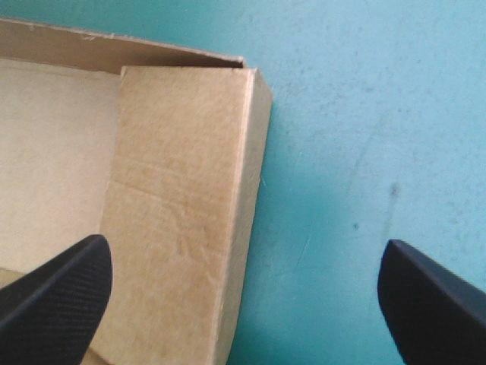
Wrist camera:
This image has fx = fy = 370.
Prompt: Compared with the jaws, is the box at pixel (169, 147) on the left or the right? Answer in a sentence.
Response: In the photo, the box at pixel (169, 147) is found to the left of the gripper.

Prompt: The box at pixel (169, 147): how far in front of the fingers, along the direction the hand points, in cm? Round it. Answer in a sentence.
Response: Along the tool axis, the box at pixel (169, 147) sits beyond the tool tip by 10 cm.

